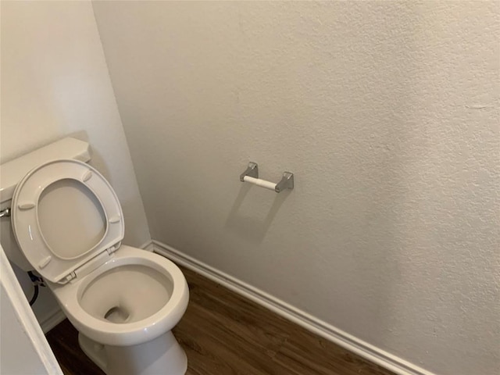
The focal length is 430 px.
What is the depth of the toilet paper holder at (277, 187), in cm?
143.2
